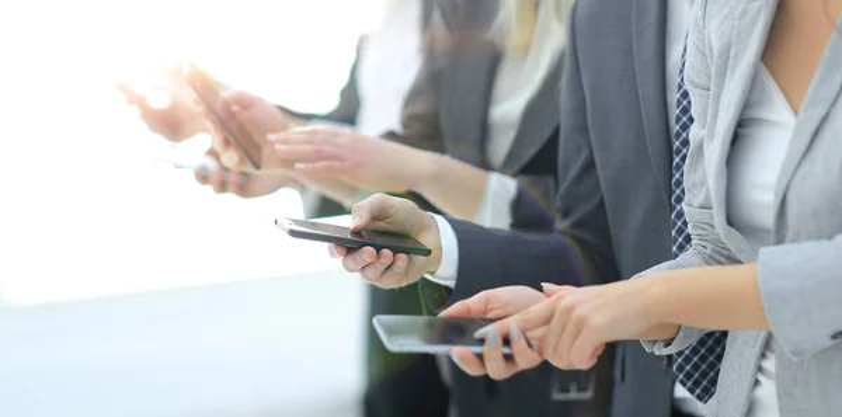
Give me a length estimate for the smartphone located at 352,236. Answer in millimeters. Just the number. 135
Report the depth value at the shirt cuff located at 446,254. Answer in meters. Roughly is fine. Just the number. 1.38
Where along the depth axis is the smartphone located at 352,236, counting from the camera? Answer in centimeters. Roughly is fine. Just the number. 124
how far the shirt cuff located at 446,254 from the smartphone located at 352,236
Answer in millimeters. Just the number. 167
